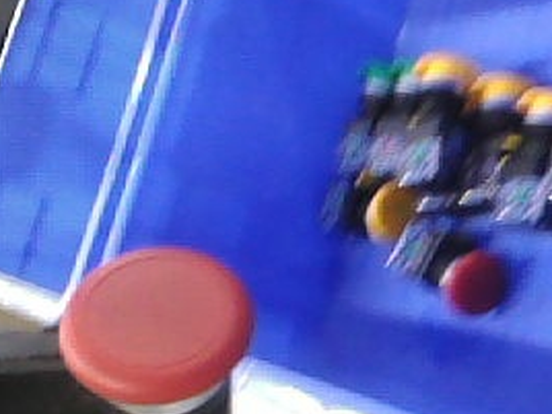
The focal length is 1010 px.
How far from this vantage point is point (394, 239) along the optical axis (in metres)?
0.634

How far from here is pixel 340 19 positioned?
0.707 metres

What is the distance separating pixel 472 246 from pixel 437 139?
0.069 m

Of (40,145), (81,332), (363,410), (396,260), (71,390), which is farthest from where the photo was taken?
(40,145)

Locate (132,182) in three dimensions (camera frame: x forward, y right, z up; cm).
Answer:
(64.0, -8.8, 1.5)

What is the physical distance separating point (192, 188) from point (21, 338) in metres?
0.392

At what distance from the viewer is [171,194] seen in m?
0.650

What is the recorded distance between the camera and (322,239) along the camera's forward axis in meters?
0.701

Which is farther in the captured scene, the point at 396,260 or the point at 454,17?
the point at 454,17

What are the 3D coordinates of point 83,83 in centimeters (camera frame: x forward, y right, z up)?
(107.2, -19.6, 12.7)

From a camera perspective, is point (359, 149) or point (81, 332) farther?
point (359, 149)

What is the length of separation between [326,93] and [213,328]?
50.2 cm

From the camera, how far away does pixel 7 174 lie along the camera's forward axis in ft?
3.401

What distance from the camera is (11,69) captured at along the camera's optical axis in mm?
1042

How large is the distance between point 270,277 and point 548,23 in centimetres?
24.5

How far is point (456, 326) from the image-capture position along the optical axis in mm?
583

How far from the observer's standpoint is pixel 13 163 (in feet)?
3.411

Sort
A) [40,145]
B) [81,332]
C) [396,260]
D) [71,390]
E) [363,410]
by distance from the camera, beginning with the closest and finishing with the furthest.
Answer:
[81,332]
[71,390]
[363,410]
[396,260]
[40,145]

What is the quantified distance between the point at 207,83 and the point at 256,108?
38mm

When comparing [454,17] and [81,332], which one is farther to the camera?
[454,17]

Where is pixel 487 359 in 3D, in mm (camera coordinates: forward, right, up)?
(555, 117, -85)

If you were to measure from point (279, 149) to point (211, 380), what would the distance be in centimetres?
48.2

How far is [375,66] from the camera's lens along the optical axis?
0.685 meters
